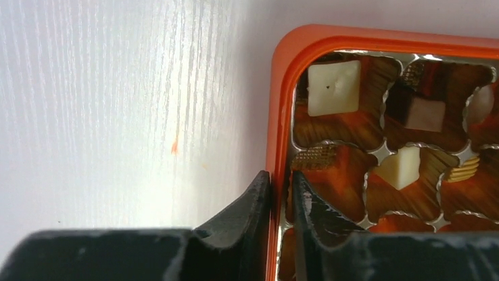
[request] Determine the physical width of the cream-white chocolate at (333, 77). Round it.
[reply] roughly 3 cm
